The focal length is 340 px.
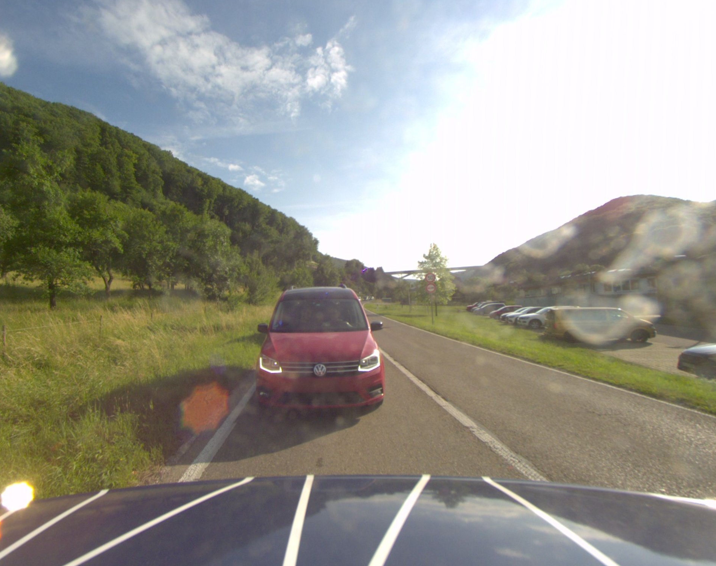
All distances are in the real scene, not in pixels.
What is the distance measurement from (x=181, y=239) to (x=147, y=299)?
620 centimetres

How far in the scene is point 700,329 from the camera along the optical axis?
26.4m

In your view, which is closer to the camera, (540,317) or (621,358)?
(621,358)

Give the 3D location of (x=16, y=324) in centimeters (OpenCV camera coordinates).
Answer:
(-1415, 169, 1225)

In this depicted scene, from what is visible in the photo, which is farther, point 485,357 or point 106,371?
point 485,357

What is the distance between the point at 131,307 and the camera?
19.8m

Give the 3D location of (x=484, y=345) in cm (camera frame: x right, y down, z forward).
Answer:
(406, 211, 1193)

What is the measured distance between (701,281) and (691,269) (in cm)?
114

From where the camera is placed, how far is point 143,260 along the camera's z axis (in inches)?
896

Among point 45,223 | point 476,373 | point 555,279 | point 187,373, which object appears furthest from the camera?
point 555,279

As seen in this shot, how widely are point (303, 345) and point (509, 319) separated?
3186 cm

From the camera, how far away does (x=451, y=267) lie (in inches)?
1555

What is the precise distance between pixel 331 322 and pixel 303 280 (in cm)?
5547

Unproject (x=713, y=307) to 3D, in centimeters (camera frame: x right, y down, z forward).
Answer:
(2490, 189, 2831)

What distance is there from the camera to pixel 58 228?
15713 mm

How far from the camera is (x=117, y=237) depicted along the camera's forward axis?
20.7 meters

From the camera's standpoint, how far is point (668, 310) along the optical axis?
34928mm

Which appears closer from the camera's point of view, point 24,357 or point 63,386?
point 63,386

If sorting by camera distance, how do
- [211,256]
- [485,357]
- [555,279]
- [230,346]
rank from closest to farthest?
1. [485,357]
2. [230,346]
3. [211,256]
4. [555,279]

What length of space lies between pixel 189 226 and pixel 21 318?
49.0 ft

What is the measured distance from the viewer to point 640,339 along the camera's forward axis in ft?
67.4

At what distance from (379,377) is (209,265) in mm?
21187

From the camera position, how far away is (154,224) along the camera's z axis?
23058mm
